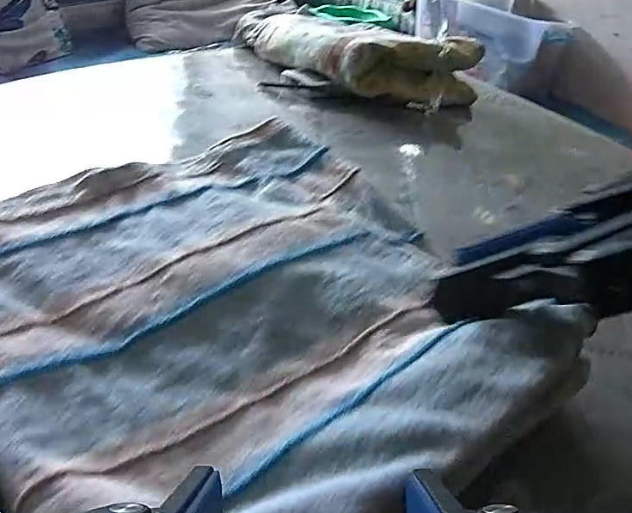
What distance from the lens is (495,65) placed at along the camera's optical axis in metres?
1.746

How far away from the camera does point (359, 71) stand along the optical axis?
498mm

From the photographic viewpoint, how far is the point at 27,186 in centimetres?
32.3

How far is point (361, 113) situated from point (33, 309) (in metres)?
0.336

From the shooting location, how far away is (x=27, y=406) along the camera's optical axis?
172 millimetres

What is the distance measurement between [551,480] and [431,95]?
38.5 cm

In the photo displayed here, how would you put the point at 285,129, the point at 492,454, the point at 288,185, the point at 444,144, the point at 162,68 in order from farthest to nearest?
the point at 162,68
the point at 444,144
the point at 285,129
the point at 288,185
the point at 492,454

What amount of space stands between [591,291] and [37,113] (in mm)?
389

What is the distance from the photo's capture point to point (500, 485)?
20.0cm

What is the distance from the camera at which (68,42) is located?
172.3 cm

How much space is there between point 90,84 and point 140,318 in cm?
33.9

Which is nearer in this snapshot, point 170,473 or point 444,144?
point 170,473

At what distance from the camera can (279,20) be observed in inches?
23.37

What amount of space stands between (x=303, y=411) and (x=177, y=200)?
0.121 m

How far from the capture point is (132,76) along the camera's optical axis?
509mm

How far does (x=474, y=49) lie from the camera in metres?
0.562

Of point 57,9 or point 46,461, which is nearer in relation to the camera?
point 46,461

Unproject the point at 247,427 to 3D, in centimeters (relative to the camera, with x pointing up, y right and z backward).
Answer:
(-5.0, -2.0, -18.4)

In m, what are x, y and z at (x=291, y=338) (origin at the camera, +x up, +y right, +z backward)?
(-0.027, -0.008, -0.215)

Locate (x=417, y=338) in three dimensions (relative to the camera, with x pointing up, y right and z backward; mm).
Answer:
(-28, 35, -219)

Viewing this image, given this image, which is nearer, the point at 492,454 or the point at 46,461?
the point at 46,461

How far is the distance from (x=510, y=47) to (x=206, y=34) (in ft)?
2.985

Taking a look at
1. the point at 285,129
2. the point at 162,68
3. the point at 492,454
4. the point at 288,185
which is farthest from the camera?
the point at 162,68
